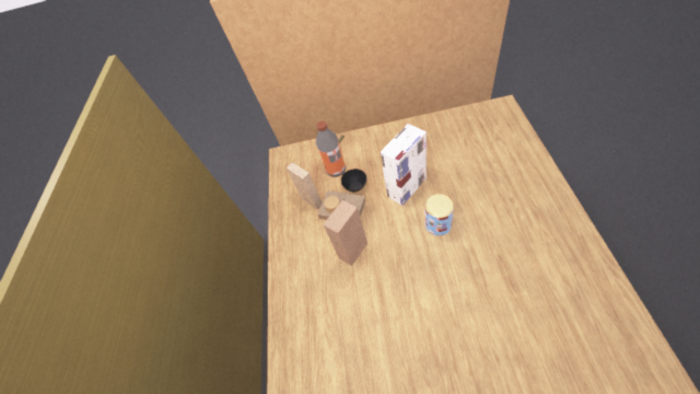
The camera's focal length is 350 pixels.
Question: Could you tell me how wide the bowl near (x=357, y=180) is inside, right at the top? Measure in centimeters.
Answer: roughly 8.2 cm

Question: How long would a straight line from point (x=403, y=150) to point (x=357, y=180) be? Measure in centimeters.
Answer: roughly 26.5 cm

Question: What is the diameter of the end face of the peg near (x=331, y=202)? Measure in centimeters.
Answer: roughly 4.6 cm

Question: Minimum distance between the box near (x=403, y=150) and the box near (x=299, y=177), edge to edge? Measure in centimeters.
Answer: roughly 20.7 cm

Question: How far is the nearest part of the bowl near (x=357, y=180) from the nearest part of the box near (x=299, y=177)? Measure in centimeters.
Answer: roughly 7.8 cm

